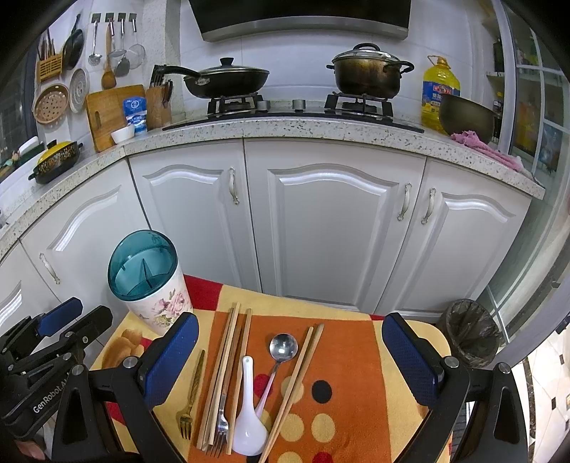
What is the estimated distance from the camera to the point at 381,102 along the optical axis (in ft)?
1.930

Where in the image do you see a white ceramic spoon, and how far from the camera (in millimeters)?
[248, 420], 214 millimeters

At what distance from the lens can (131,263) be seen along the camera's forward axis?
0.980ft

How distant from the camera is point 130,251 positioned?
296mm

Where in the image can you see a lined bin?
(469, 333)

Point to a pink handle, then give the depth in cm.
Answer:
[267, 389], 25.2 cm

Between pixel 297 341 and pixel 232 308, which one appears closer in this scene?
pixel 297 341

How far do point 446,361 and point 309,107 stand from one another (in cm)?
103.1

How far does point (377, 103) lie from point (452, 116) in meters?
0.272

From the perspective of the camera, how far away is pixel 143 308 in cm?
24.6

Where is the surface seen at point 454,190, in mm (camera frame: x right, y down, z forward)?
(428, -161, 426)

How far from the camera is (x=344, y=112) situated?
22.66 inches

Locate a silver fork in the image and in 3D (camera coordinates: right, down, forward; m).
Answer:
(220, 424), at (-0.085, 0.218, 0.207)

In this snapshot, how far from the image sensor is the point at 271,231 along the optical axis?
645mm

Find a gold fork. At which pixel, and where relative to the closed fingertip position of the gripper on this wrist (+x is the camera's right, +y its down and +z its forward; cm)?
(191, 399), offset (-13.5, 16.8, 10.5)

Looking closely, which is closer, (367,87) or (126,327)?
(126,327)

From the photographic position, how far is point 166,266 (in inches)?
12.39

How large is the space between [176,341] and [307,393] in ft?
0.769

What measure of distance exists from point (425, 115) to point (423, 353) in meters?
0.988

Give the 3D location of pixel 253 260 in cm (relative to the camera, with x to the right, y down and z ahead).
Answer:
(-11.5, 2.5, 74.0)

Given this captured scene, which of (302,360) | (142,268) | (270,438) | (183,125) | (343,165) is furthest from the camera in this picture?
(183,125)

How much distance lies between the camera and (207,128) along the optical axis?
44.5 centimetres
